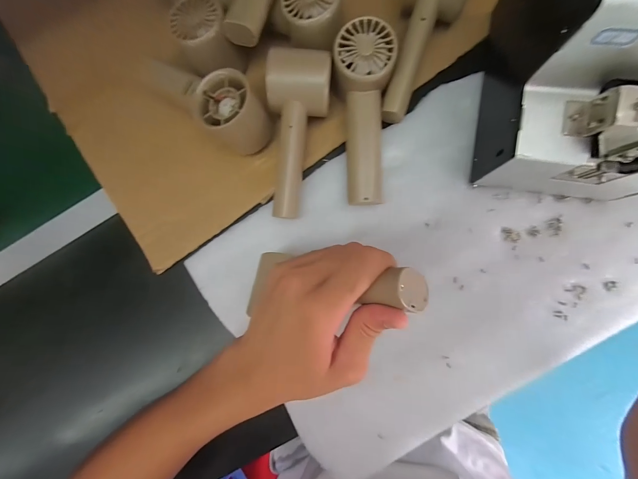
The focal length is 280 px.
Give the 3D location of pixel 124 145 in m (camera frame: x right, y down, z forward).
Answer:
(-0.211, -0.102, 0.308)

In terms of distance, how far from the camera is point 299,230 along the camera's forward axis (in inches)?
11.53

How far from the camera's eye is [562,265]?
0.266 meters

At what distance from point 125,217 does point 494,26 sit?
0.429m

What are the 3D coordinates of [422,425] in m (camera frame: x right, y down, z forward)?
(0.098, 0.176, 0.268)

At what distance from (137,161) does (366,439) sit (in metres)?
0.370

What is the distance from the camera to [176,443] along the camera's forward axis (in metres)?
0.214

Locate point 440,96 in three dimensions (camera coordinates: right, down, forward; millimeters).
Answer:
(123, -145, 288)

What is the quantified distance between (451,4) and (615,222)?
0.820ft

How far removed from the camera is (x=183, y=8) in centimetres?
26.4

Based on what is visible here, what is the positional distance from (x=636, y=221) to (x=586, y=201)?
0.137ft

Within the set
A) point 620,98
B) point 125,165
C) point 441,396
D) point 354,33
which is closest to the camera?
point 620,98

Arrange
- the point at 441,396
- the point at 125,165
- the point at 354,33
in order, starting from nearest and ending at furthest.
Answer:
the point at 354,33, the point at 441,396, the point at 125,165

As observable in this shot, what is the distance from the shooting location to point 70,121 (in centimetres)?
31.4

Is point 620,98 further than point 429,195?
No

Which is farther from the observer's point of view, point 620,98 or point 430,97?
point 430,97

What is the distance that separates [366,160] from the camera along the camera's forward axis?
26.9 cm

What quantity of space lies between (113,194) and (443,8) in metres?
0.380

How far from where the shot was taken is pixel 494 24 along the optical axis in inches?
11.01

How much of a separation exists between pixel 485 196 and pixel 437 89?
4.70 inches

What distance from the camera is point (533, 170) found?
10.45 inches

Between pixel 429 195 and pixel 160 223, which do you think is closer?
pixel 429 195

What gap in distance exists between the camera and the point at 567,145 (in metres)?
0.204
